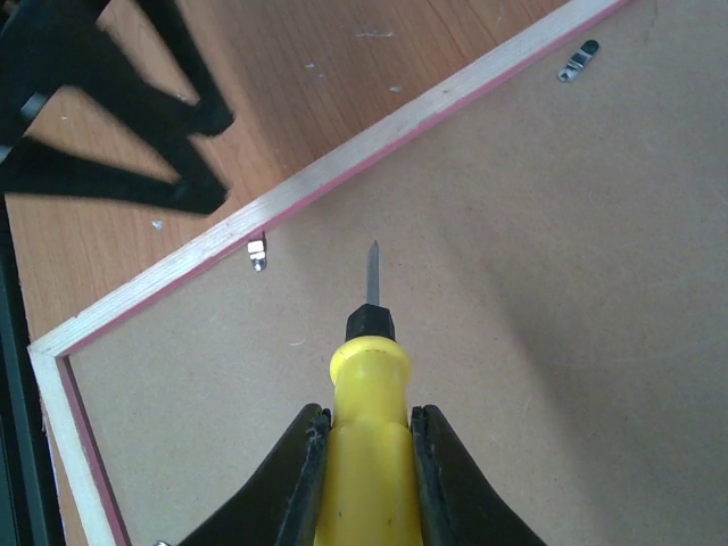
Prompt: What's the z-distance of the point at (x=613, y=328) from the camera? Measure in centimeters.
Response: 19.7 centimeters

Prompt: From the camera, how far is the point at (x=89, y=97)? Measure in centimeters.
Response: 11.2 centimeters

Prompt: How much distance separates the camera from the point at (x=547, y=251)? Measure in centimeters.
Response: 21.0 centimeters

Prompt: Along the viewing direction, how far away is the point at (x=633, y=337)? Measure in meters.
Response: 0.195 meters

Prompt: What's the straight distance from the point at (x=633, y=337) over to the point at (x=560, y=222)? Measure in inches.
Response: 2.4 inches

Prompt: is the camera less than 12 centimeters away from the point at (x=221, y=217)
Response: No

